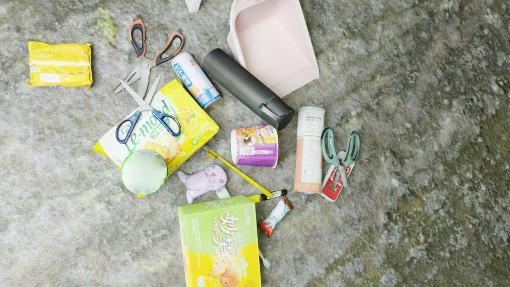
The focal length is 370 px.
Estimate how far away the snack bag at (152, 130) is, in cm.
81.3
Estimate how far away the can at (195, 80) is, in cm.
86.5
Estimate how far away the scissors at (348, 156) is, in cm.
94.3
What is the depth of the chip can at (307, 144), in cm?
92.2
